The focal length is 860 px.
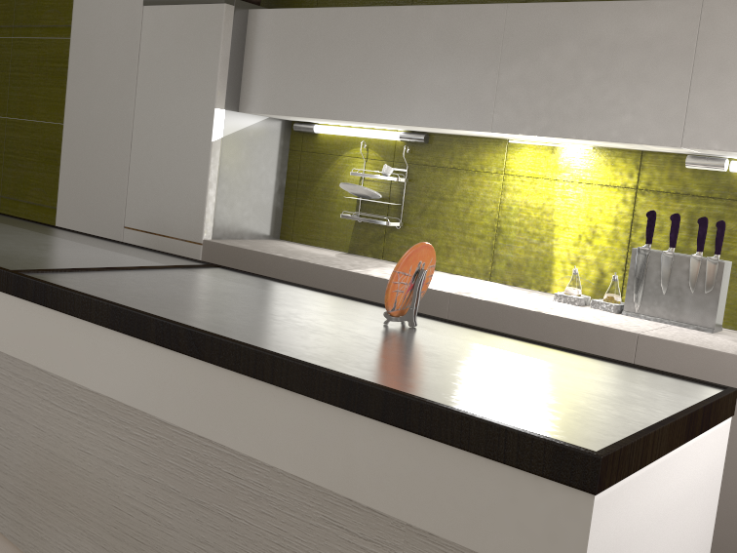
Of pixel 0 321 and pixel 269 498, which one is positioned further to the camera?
pixel 0 321

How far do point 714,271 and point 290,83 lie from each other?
177 centimetres

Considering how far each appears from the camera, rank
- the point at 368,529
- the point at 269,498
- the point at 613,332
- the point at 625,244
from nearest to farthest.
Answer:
1. the point at 368,529
2. the point at 269,498
3. the point at 613,332
4. the point at 625,244

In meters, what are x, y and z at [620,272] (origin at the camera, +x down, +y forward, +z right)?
(-0.01, 3.00, 0.88)

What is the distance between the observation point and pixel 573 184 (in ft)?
10.1

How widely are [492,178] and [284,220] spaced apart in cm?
110

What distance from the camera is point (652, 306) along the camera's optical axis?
2.78 meters

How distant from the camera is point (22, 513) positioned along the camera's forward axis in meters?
2.40

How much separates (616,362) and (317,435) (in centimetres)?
70

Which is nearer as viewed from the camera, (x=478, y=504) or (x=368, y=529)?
(x=478, y=504)

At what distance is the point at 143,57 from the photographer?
382cm

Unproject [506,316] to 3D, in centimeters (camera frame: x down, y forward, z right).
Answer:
(13, 276, 44)

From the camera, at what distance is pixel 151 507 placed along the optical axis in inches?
81.0

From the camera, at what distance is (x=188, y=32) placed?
11.9 ft

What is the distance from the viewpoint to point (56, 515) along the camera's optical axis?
2.30 metres

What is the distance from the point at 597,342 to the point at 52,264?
155 cm

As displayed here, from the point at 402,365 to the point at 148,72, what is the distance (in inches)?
106

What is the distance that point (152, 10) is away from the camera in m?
3.78

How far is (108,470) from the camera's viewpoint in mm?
2155

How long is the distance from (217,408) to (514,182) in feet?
6.31

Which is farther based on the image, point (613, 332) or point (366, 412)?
point (613, 332)

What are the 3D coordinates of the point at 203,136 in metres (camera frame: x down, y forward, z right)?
(-0.59, 3.60, -0.69)

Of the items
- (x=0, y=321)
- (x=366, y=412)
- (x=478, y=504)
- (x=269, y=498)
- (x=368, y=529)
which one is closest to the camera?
(x=478, y=504)
